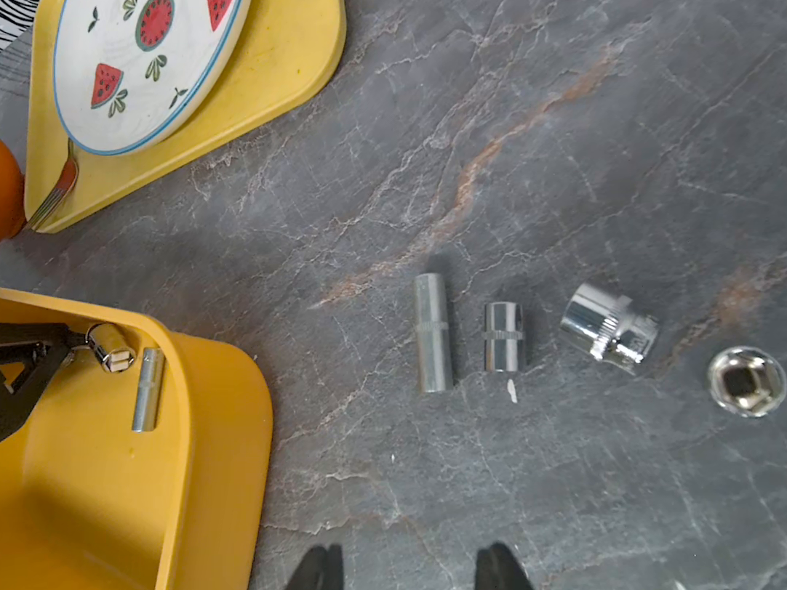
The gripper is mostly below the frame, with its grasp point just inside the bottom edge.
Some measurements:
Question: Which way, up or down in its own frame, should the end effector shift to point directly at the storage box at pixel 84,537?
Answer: You'd move down.

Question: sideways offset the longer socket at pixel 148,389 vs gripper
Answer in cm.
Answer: About 15 cm to the left.

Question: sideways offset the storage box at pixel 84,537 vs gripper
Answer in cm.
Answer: About 20 cm to the left.

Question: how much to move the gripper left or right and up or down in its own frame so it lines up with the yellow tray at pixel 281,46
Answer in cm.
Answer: Move the gripper 8 cm to the left and 8 cm up.

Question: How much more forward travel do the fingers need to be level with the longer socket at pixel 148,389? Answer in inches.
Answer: Something like 7 in.

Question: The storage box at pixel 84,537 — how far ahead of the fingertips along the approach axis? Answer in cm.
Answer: That'd be 15 cm.

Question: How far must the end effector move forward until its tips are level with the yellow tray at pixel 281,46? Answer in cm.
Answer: Something like 25 cm.

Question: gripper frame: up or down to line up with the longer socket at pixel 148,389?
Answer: Move the gripper down.

